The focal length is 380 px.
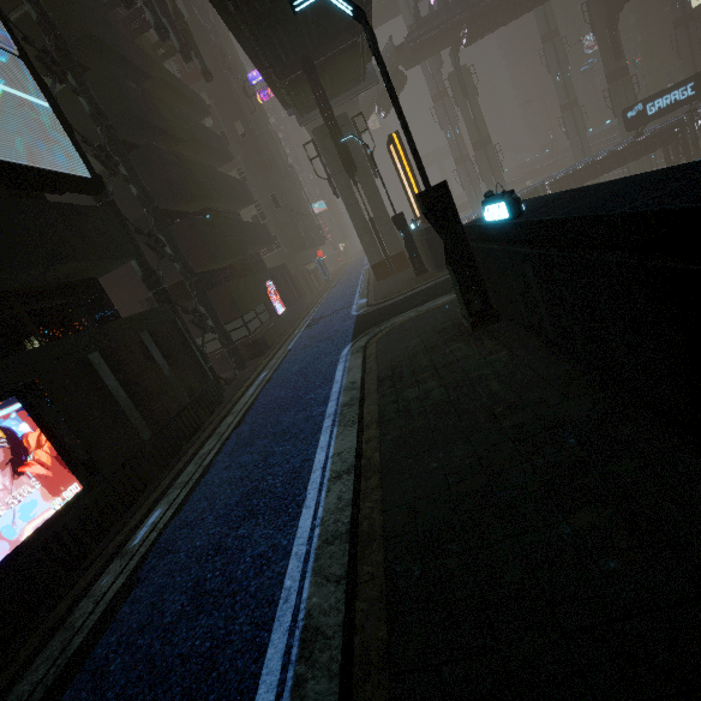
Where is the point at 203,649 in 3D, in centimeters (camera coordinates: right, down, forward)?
(-138, 282, 356)

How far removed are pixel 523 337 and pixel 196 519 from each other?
6.24m

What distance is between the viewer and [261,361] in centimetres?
1591

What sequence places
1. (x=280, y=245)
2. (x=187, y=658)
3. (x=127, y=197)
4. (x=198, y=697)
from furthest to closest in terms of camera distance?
(x=280, y=245), (x=127, y=197), (x=187, y=658), (x=198, y=697)

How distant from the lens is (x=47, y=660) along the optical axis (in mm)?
4392

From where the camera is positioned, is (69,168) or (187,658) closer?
(187,658)

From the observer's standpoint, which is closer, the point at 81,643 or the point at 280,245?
the point at 81,643

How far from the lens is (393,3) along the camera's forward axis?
53308mm

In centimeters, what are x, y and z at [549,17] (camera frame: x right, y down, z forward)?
(2610, -4374, 5140)

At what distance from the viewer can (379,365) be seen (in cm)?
889

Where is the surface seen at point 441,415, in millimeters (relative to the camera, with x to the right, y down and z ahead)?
(1318, 953, 5598)

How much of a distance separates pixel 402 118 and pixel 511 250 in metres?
3.37

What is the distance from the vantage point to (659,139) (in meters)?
36.9

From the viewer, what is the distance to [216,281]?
1876cm

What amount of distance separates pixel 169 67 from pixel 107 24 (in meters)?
17.7

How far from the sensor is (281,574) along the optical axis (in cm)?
403

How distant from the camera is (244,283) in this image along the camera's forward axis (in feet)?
60.4

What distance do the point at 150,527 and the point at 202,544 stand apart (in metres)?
1.81

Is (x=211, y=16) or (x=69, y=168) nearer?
(x=69, y=168)

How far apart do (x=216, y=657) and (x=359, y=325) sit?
37.1 ft

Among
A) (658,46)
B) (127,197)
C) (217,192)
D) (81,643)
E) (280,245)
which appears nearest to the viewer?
(81,643)

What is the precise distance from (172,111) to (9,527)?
19689 millimetres

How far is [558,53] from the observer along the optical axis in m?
52.5
